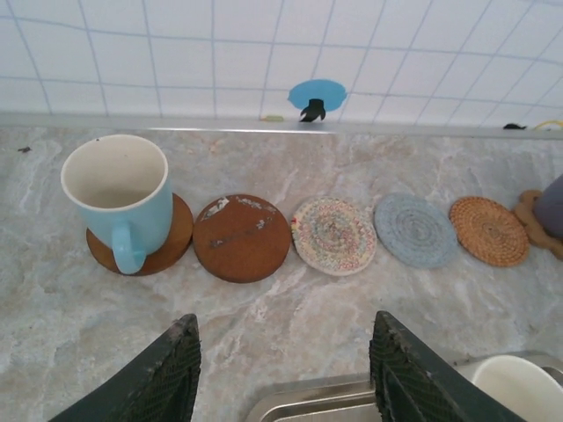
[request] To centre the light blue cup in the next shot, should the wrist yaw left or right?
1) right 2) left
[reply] 2
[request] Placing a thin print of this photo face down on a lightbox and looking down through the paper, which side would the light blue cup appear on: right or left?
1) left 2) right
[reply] 2
